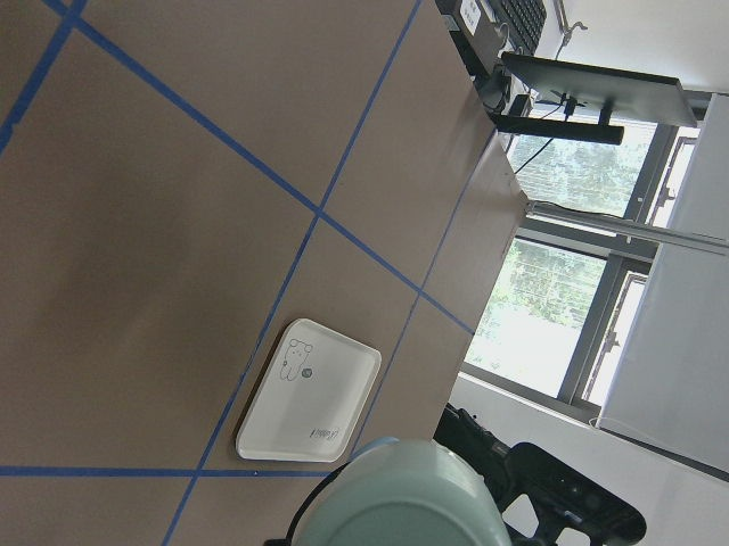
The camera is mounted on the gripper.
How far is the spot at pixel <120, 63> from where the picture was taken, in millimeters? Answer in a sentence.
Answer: The spot at pixel <120, 63> has a depth from the camera of 488 mm.
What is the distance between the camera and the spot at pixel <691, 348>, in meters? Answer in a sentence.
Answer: From where the picture was taken, the spot at pixel <691, 348> is about 2.313 m away.
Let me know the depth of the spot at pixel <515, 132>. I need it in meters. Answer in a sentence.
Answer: Looking through the camera, the spot at pixel <515, 132> is about 1.269 m away.
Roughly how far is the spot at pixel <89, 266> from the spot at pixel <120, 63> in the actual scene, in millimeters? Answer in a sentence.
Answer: Measured point to point, the spot at pixel <89, 266> and the spot at pixel <120, 63> are 196 mm apart.
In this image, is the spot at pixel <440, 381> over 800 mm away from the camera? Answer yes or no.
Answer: yes
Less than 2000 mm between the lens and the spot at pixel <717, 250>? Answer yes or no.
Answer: yes
